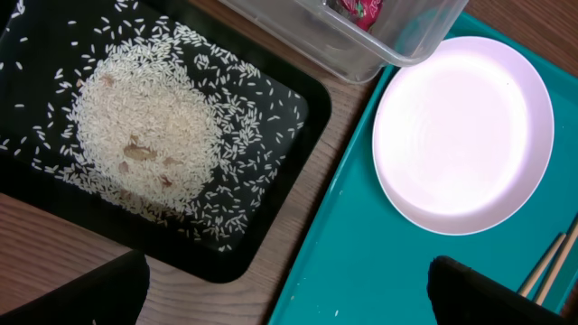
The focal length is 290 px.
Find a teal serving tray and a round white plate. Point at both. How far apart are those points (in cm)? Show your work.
Teal serving tray: pixel (361, 263), depth ≈ 29.9 cm
Round white plate: pixel (465, 135), depth ≈ 29.3 cm
Gap in the image plane ≈ 16.6 cm
Depth gap = 29.9 − 29.3 = 0.6 cm
Straight-line distance = √(gap in the image plane² + depth gap²) = √(16.6² + 0.6²) = 16.6 cm
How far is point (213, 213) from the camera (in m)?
0.272
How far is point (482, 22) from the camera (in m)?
0.288
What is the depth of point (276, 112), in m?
0.269
